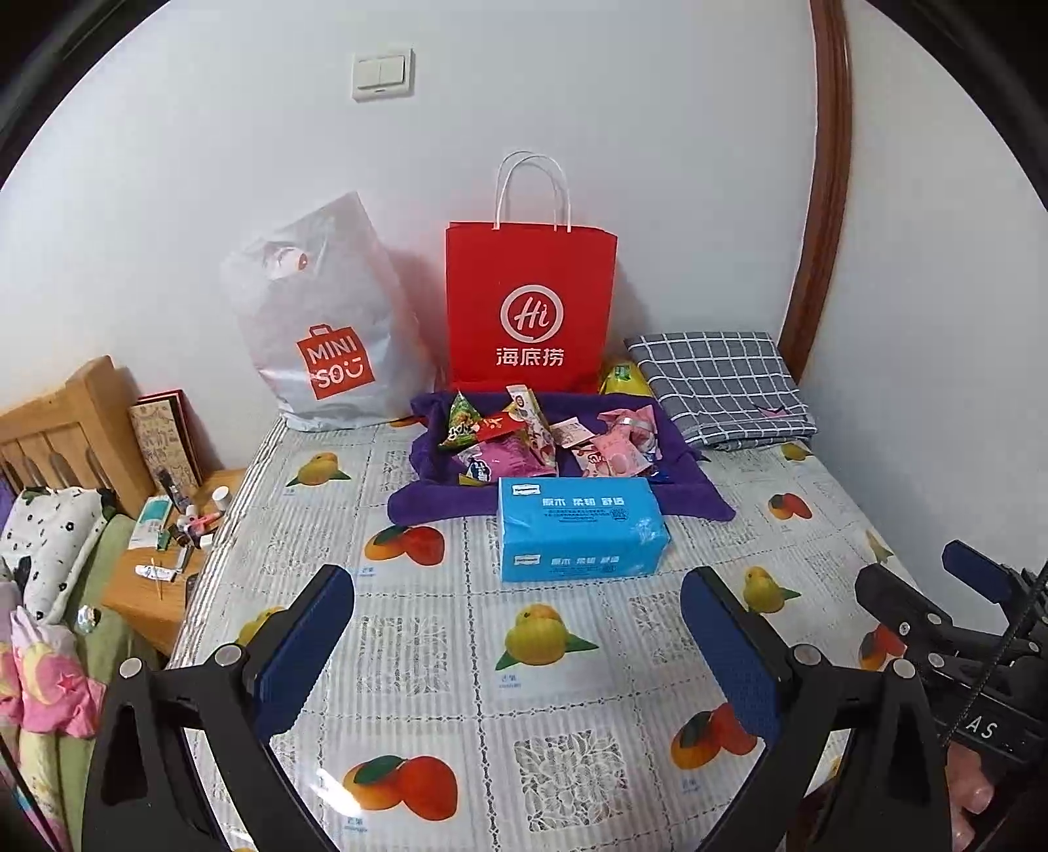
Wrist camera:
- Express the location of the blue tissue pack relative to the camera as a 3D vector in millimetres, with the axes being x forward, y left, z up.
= 349, -53, -63
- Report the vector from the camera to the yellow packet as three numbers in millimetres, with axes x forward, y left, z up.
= 614, -170, 119
